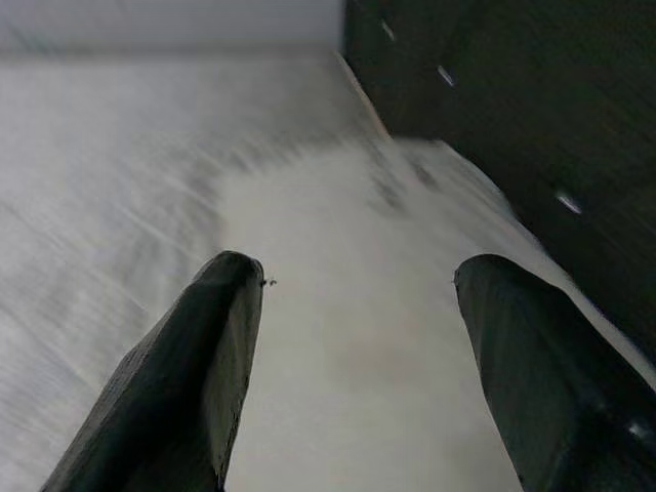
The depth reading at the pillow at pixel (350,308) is 265 mm.
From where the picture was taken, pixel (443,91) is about 547 mm away.
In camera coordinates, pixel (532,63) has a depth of 371 mm.
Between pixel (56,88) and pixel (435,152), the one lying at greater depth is pixel (56,88).
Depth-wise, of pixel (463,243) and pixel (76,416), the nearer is pixel (463,243).
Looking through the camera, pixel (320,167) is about 394 mm away.
